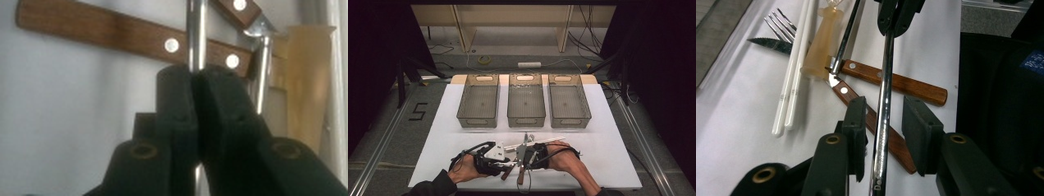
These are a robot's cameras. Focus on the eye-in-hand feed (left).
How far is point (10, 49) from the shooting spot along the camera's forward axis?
14.0 centimetres

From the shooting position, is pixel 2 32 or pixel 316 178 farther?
pixel 2 32

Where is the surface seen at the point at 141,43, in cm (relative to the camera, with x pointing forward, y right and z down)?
(14.1, -1.3, -2.2)

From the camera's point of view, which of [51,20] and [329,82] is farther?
[329,82]

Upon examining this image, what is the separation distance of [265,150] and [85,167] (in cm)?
10.2

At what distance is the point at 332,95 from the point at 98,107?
10.6 centimetres

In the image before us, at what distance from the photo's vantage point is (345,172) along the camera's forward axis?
0.565ft

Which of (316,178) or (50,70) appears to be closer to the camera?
(316,178)

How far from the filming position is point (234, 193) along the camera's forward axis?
0.251 ft

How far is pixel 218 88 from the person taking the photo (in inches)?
3.29

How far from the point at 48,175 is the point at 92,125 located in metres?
0.027

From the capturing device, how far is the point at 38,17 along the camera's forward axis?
13.1cm

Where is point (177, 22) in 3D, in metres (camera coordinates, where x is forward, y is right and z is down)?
(0.155, 0.001, -0.034)

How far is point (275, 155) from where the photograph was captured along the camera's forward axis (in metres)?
0.068

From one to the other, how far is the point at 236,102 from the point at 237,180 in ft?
0.055

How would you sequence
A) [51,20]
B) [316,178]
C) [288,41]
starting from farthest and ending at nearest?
1. [288,41]
2. [51,20]
3. [316,178]

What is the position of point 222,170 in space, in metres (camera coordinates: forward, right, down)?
(0.075, 0.010, 0.015)

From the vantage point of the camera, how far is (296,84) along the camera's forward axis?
154mm

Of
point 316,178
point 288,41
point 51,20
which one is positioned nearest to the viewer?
point 316,178

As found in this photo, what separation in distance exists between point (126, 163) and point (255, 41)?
0.112 m

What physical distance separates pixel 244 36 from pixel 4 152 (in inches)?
4.46

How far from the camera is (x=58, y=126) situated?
148 millimetres

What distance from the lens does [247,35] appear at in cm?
15.8
